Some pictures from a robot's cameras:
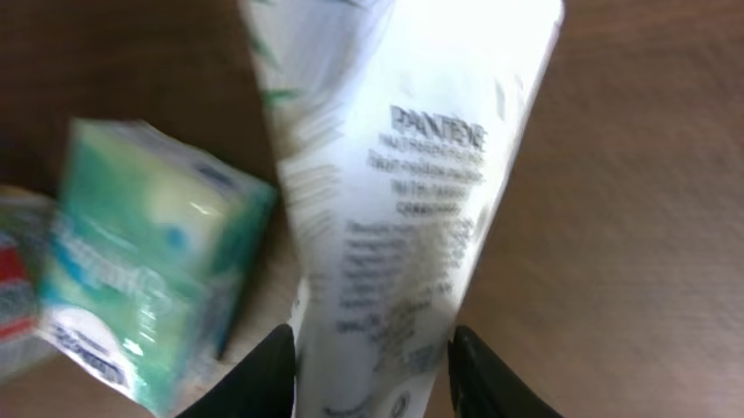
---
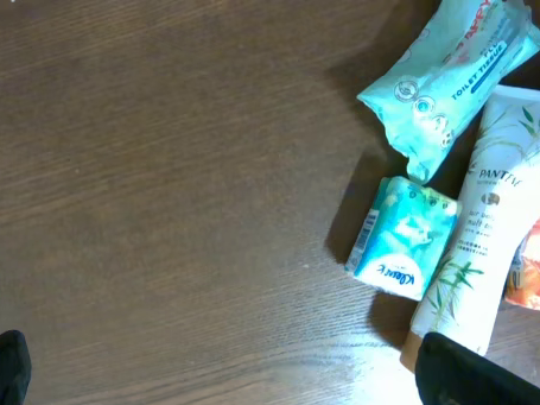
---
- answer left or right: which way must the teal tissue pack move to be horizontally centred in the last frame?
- left
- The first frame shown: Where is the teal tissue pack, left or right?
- left
